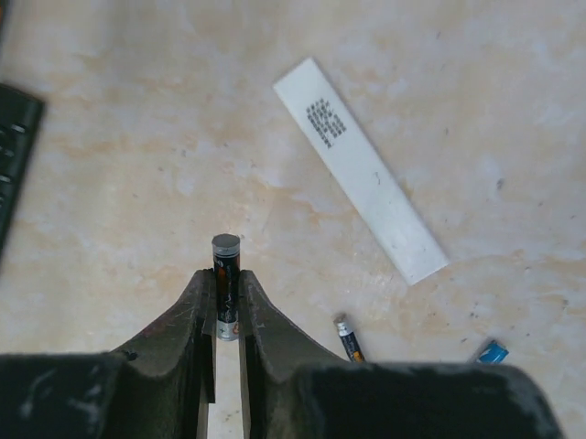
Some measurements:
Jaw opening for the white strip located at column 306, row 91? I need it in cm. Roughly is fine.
3 cm
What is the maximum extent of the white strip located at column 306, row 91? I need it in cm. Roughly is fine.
15 cm
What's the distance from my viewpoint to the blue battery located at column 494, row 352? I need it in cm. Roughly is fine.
24 cm
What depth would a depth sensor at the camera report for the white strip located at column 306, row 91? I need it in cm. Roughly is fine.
24 cm
